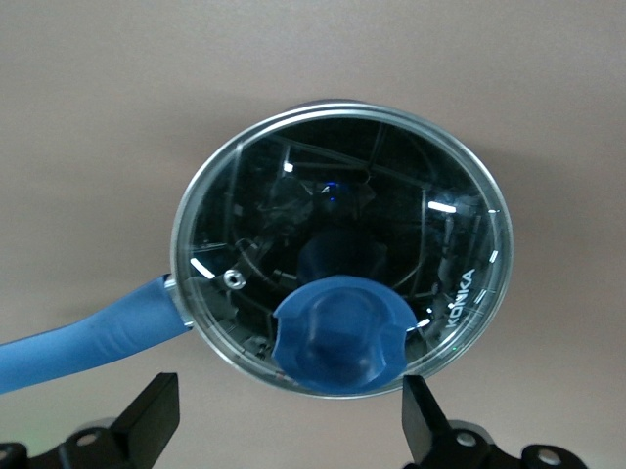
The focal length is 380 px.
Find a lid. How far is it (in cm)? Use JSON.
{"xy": [334, 191], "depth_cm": 19.8}
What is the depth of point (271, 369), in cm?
22.6
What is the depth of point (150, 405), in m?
0.124
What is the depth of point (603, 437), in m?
0.369
